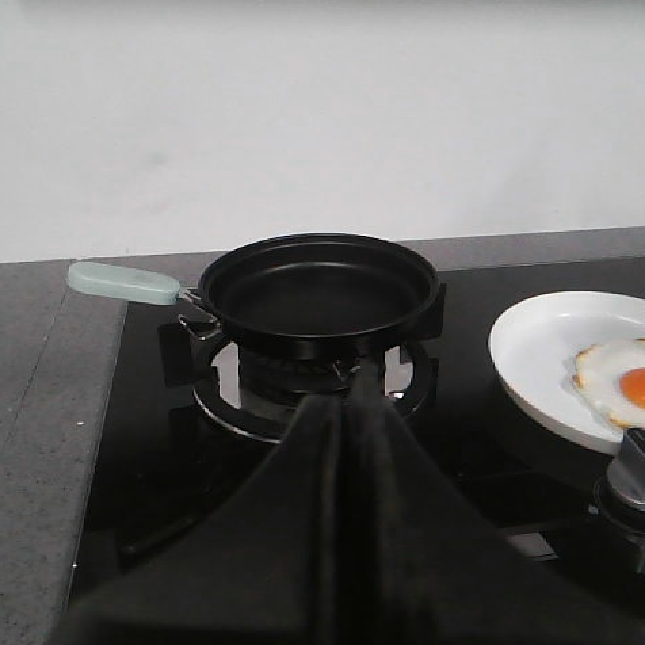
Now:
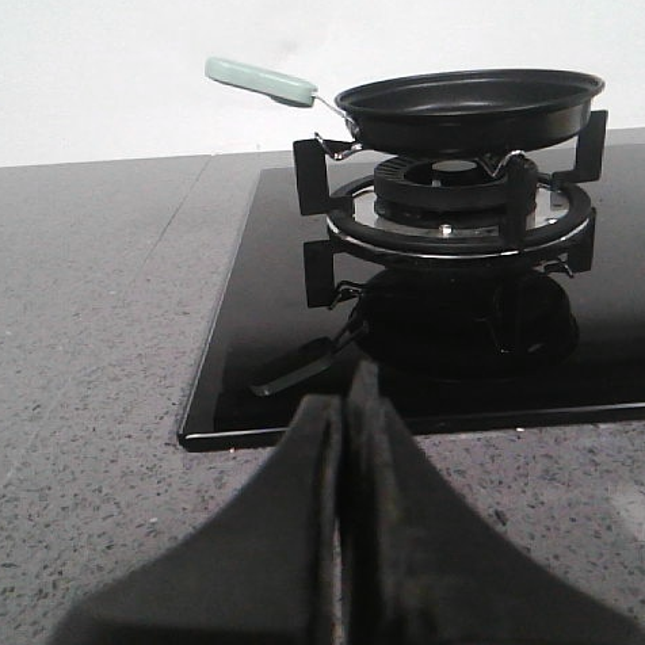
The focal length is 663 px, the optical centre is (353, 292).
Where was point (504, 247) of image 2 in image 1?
hidden
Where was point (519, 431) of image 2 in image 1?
out of view
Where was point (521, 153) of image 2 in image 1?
[366, 356]
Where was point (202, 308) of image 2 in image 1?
[65, 519]
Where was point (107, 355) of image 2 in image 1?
out of view
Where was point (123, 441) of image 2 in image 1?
out of view
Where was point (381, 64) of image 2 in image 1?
[250, 178]
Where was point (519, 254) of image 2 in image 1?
hidden
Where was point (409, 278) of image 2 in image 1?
hidden
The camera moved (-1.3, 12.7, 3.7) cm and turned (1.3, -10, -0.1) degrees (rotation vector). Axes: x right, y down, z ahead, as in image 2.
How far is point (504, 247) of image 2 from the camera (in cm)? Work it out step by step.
Match in image 1: hidden, so can't triangulate
Depth ≈ 38.6 cm
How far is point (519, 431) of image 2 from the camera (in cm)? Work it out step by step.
Match in image 1: out of view, so can't triangulate
Depth ≈ 24.5 cm
